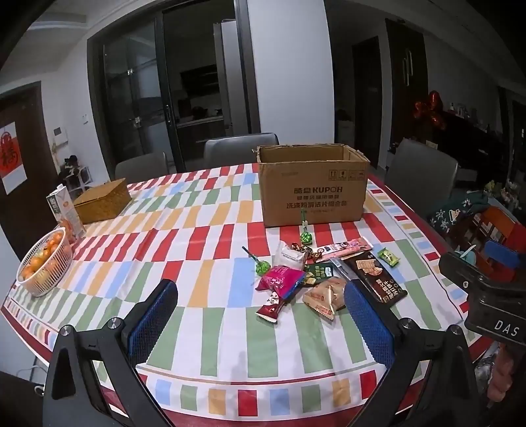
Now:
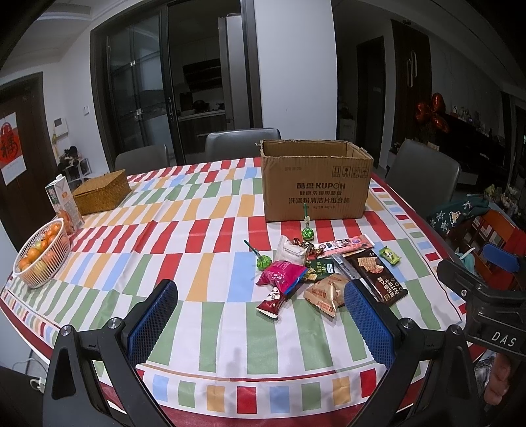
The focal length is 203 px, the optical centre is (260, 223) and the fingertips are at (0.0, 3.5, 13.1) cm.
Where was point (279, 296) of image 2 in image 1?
[278, 301]
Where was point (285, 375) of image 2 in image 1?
[285, 378]
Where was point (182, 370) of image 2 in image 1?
[184, 375]
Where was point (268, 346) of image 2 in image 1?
[268, 350]
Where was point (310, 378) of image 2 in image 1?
[310, 381]
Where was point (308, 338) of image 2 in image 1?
[308, 341]
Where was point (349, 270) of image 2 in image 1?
[348, 273]
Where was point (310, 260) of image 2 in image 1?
[309, 265]
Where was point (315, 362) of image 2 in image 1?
[315, 365]
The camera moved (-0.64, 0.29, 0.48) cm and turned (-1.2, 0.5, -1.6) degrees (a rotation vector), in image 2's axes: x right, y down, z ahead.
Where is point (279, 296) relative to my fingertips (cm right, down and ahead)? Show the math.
In image 1: (278, 301)
Lens distortion: small
Corrected for the turn = (278, 301) rotated by (1.2, -0.5, 1.6) degrees = (274, 297)
Shift in x = 274 - 279 = -5 px, too small to triangulate
Depth ≈ 27.1 cm
Right of the camera ≈ 2.7 cm
Down from the camera ≈ 10.3 cm
From the fingertips = (right, down, depth) - fingertips = (2.7, 10.3, 27.1) - (0.0, 3.5, 13.1) = (2.7, 6.8, 14.0) cm
Between the fingers? no
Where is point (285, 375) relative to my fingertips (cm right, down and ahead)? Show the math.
In image 1: (285, 378)
Lens distortion: too large to triangulate
Depth ≈ 19.0 cm
Right of the camera ≈ 3.0 cm
Down from the camera ≈ 18.2 cm
From the fingertips = (right, down, depth) - fingertips = (3.0, 18.2, 19.0) - (0.0, 3.5, 13.1) = (3.0, 14.7, 5.9) cm
Between the fingers? no
